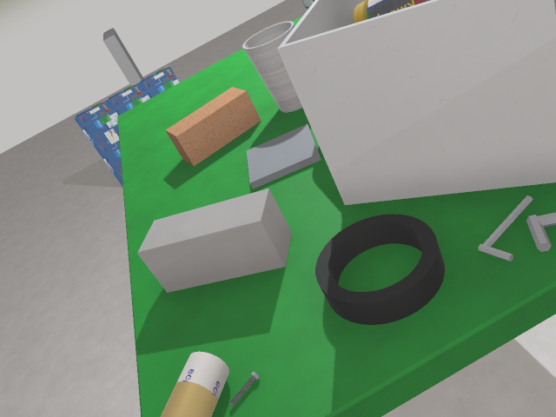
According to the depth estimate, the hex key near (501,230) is 39.2 centimeters from the camera.
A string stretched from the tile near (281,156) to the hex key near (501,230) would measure 29.9 centimeters.
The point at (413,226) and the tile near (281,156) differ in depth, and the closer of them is the point at (413,226).
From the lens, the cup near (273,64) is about 69.6 centimeters away.
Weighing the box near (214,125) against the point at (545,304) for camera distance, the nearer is the point at (545,304).
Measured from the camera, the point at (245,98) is 74.0 centimeters away.
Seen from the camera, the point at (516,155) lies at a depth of 41.1 centimeters.
